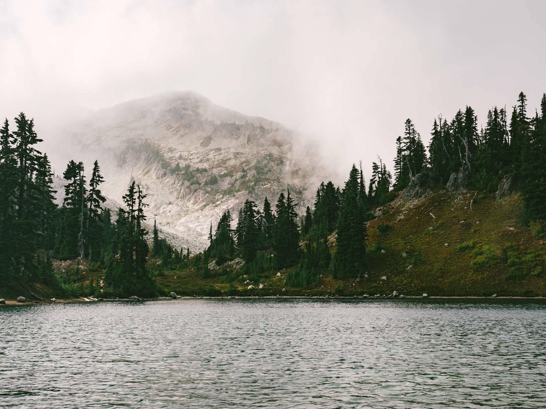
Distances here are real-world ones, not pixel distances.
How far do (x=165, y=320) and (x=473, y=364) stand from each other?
39842 mm

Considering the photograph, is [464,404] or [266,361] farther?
[266,361]

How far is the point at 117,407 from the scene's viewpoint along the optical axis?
1729cm

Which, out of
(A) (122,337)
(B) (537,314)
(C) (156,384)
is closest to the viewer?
(C) (156,384)

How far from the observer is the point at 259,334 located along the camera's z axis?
4341 cm

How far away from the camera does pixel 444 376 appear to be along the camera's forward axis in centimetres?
2415

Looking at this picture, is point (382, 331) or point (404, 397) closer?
point (404, 397)

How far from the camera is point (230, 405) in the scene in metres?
17.8

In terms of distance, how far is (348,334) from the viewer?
141 feet

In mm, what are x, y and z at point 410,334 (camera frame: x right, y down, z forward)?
(13776, 13122, 42193)

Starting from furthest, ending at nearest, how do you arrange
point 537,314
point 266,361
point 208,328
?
point 537,314 → point 208,328 → point 266,361

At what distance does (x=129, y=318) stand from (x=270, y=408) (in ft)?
148

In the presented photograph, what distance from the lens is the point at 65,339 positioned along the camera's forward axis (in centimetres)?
3649

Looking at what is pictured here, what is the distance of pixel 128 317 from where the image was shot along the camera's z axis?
193 feet

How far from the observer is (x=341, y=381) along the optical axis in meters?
22.7

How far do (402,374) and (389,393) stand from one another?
4.97 m

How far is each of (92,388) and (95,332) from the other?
75.0 feet

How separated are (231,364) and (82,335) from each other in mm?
19489

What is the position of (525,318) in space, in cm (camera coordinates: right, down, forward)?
(3240, 1476, 5447)

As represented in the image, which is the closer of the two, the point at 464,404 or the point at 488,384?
the point at 464,404

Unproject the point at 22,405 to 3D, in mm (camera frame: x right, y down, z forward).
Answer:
(-10597, 8520, 17215)

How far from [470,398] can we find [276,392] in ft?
29.4

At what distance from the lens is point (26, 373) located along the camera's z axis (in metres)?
23.6
